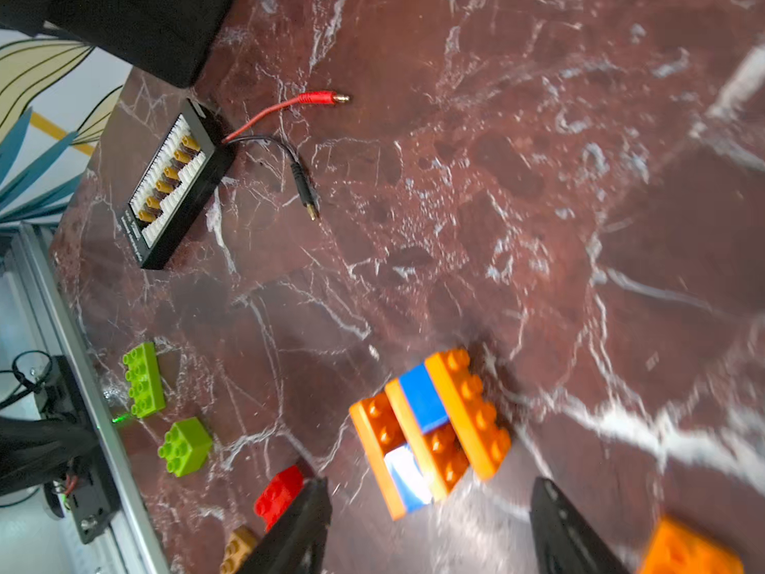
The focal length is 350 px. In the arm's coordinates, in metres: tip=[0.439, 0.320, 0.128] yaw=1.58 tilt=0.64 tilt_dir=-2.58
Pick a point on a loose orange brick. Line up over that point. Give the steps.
Loose orange brick: at (688, 570)
Spot straight below the gripper: (500, 408)
Gap right in the image ≈ 0.085 m
Gap up in the image ≈ -0.058 m
Image right, in the arm's axes = (cos(yaw), sin(yaw)) = (cos(1.58), sin(1.58)) = (-0.009, 1.000)
Image up, in the arm's axes = (-sin(yaw), cos(yaw)) = (-1.000, -0.009)
Move = gap right × image right + gap up × image up = 0.085 × (-0.009, 1.000) + (-0.058) × (-1.000, -0.009) = (0.057, 0.086) m
New position = tip + move = (0.439, 0.320) + (0.057, 0.086) = (0.496, 0.406) m
Distance to move = √(0.057² + 0.086²) = 0.103 m
Lined up to begin with (within 0.02 m)? 0.103 ≥ 0.02, so no
